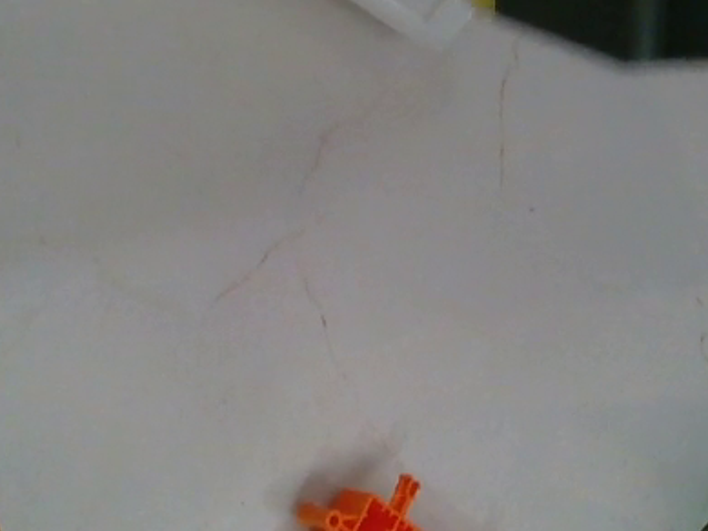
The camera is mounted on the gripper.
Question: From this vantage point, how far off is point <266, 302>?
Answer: about 10.5 in

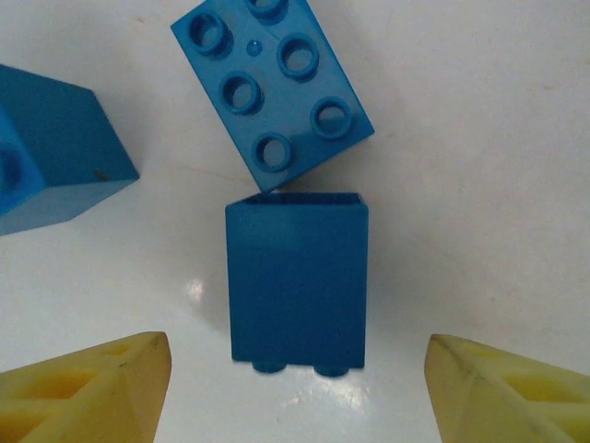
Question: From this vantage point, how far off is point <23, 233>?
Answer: about 4.9 in

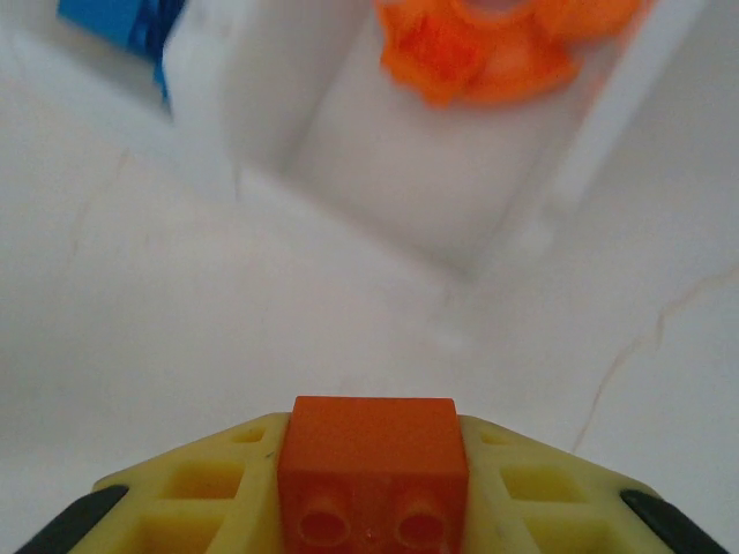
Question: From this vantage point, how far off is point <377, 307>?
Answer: about 8.3 in

